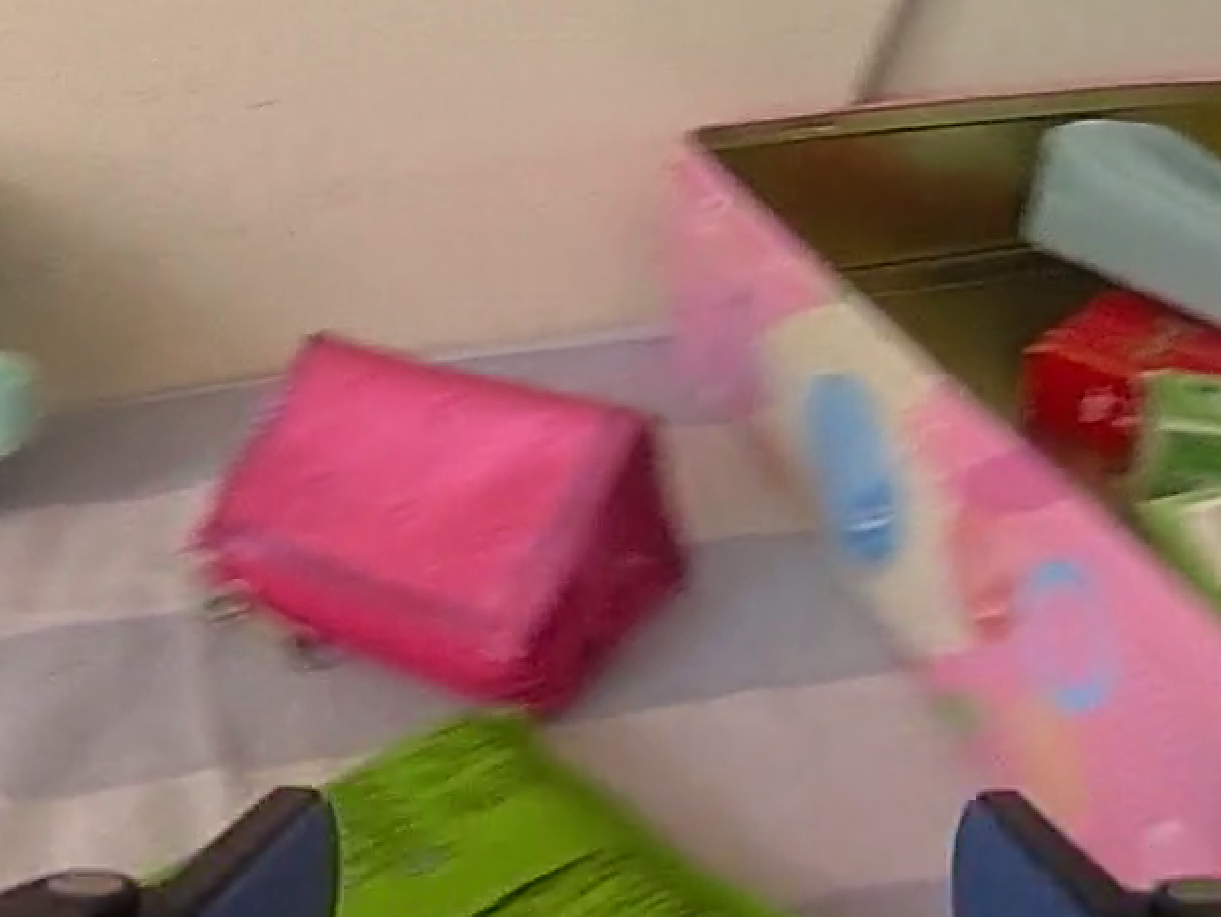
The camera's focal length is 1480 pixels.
How wide is the pink pouch from the gripper's point of view?

0.068 meters

How long is the pink pouch physically?

0.106 meters

Range to the pink pouch?

0.315 meters

